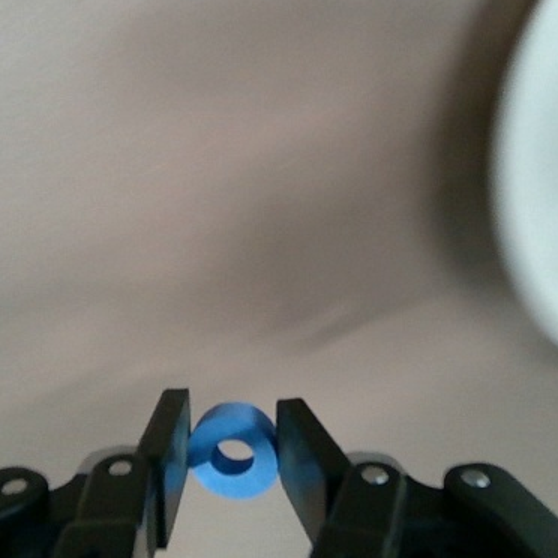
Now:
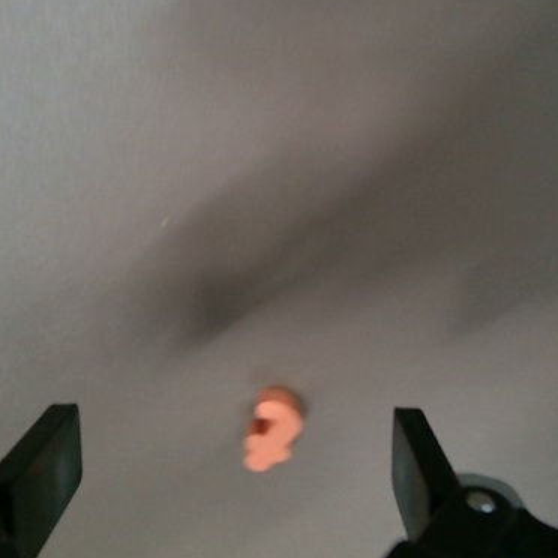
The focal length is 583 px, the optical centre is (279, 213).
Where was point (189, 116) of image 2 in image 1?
out of view
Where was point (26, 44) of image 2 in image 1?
out of view
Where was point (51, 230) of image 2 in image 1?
out of view
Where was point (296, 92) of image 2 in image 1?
[58, 282]
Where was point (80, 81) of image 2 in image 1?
out of view
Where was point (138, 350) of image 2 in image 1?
out of view
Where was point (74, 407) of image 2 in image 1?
on the gripper
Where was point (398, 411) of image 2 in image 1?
on the gripper
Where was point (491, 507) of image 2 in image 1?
on the gripper
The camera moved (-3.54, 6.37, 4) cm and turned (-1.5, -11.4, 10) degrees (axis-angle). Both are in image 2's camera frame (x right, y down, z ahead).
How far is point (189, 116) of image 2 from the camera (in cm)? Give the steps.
In image 1: out of view, so can't triangulate
Depth: about 17.3 cm
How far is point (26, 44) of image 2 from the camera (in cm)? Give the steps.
In image 1: out of view, so can't triangulate
Depth: about 16.5 cm
